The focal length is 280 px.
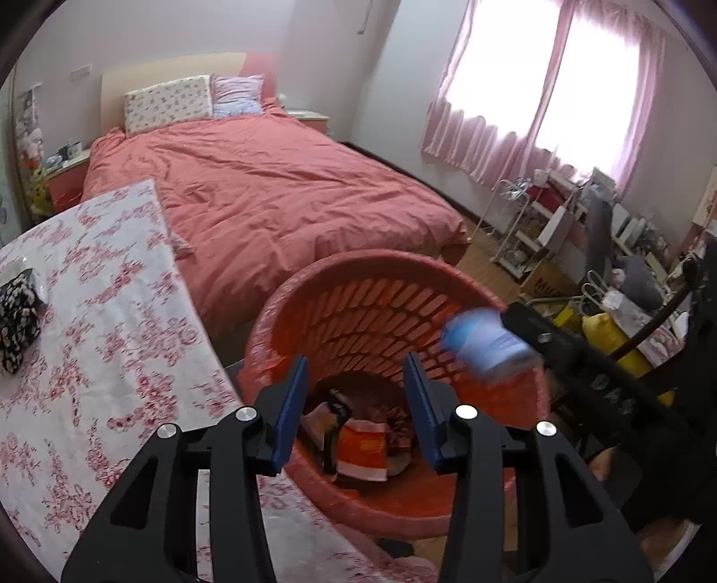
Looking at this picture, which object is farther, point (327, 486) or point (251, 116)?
point (251, 116)

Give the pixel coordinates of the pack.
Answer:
[486, 343]

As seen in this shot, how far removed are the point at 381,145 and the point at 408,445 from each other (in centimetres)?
293.3

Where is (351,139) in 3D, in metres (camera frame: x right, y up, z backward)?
(-0.077, 1.810, -2.933)

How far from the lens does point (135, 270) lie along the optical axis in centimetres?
19.3

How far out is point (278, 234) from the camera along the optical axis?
2.240ft

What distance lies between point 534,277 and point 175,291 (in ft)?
6.013

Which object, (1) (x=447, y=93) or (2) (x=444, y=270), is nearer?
(2) (x=444, y=270)

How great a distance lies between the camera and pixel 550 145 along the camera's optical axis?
144.9 centimetres

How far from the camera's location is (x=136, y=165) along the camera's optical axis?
2.832 ft

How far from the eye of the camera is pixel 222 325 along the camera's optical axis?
54.0 cm

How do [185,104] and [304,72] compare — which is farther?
[304,72]

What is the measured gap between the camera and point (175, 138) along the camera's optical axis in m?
1.195

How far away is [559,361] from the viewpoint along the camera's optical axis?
8.9cm

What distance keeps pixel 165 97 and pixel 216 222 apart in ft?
5.176

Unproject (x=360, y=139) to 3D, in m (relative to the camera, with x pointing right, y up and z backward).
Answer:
(0.033, 1.749, -2.835)

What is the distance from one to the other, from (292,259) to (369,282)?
377 millimetres

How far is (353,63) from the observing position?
218.5 centimetres
